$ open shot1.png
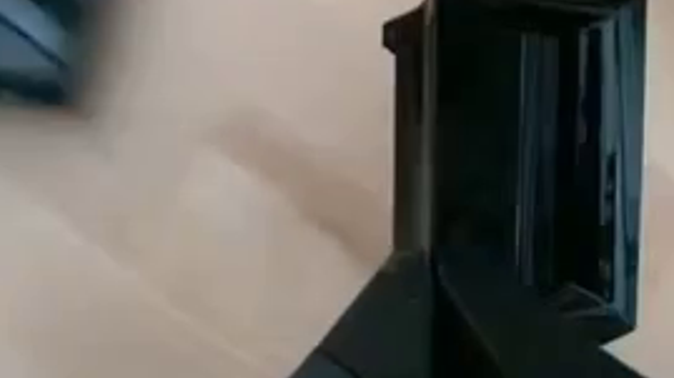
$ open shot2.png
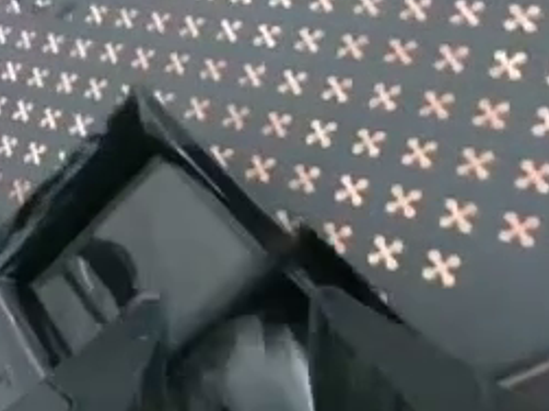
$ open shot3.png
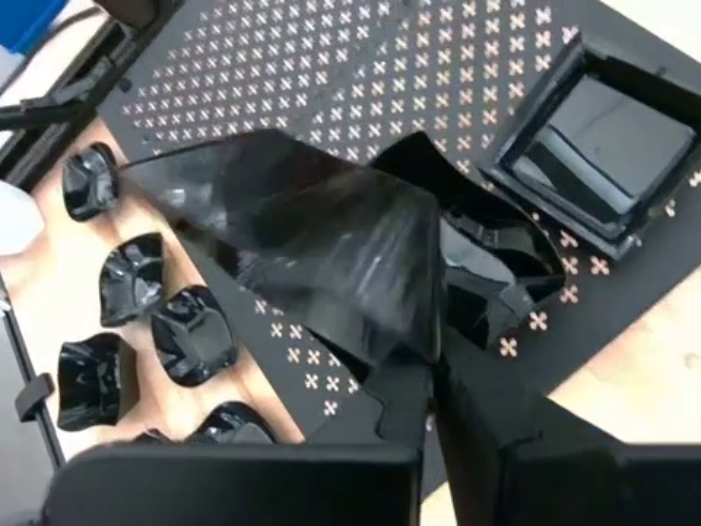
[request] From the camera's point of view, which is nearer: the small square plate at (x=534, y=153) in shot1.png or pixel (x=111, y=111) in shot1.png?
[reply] small square plate at (x=534, y=153) in shot1.png
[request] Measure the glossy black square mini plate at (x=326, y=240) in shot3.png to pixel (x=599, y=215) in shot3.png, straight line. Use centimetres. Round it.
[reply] 12
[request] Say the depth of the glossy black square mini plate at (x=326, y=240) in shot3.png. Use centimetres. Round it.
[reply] 11
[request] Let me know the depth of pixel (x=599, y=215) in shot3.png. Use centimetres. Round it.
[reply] 18
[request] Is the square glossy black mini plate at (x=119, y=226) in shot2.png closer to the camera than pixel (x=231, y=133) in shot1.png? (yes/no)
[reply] Yes.
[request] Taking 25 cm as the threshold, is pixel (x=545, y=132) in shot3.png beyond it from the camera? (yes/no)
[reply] No.
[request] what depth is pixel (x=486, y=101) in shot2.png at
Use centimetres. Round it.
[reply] 16
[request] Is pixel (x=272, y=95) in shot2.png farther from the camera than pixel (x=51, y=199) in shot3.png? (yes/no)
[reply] No.
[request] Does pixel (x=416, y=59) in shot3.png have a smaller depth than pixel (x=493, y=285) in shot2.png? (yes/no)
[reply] No.
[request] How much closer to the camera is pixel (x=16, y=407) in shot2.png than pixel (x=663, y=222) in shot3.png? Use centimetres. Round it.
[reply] 11
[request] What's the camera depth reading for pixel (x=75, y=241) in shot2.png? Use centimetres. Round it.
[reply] 17
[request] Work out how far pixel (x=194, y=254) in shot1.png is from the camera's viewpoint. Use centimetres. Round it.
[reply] 19
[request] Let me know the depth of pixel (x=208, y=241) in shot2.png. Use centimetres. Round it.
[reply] 16
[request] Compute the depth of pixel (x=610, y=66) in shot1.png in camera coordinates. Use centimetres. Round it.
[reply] 12
